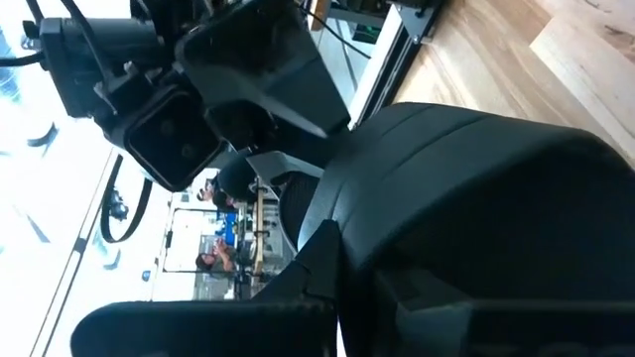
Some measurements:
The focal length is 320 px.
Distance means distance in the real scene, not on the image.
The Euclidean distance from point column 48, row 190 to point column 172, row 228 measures 1232mm.
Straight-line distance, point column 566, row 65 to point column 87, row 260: 3998mm.
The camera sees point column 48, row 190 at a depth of 3162mm.
